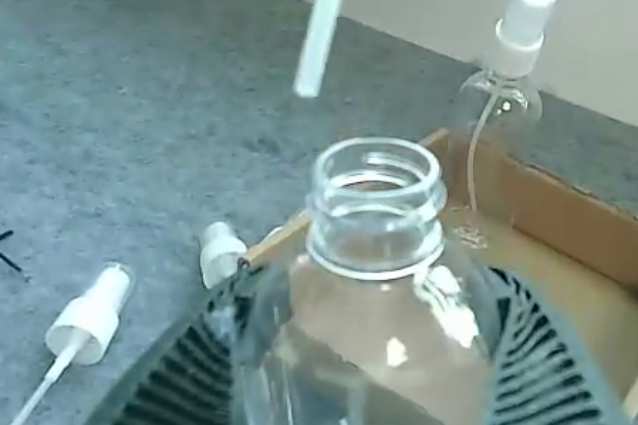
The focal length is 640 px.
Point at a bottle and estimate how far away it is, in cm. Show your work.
Position in the image: (364, 346)
Opposite edges: (249, 316), (498, 316)
Apparent size = 498 − 249 = 249 px
True size ≈ 3.9 cm
Distance from the camera = focal length × true size / apparent size = 640 × 3.9 / 249 = 10.0 cm
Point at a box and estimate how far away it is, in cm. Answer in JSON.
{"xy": [627, 280], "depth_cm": 32.5}
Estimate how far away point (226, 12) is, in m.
0.56
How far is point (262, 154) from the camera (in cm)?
39.5
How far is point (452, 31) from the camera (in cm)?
52.8
